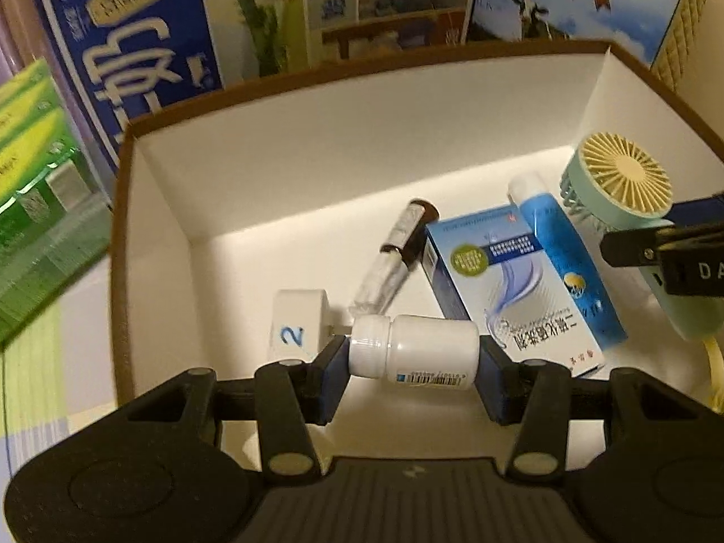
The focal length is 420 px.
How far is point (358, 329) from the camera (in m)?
0.14
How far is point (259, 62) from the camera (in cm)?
23.3
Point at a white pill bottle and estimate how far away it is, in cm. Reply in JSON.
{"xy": [407, 350], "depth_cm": 14.0}
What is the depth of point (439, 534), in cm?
4.6
